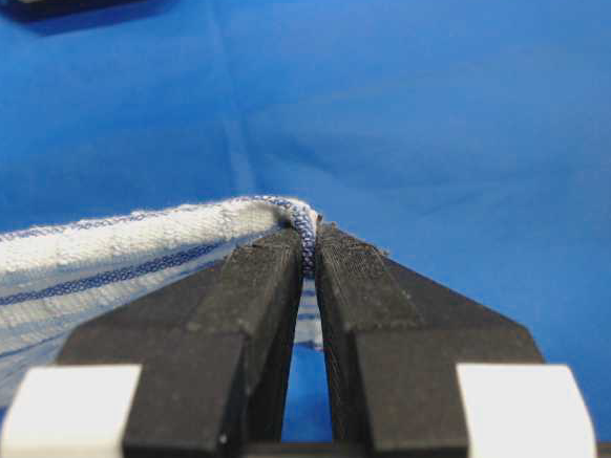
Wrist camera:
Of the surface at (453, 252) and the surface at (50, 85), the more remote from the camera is the surface at (50, 85).
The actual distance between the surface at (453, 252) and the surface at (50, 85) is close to 23.1 cm.
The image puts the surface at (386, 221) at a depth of 30.9 cm.
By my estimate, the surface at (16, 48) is 37.5 cm from the camera.
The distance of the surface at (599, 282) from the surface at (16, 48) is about 32.9 cm.
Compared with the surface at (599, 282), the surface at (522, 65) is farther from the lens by 6.1 cm.
